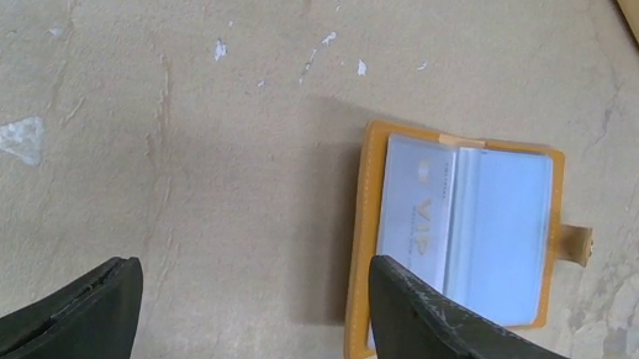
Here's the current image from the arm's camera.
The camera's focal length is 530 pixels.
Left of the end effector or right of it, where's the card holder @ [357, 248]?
right
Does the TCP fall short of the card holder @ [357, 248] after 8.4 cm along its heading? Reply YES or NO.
NO.
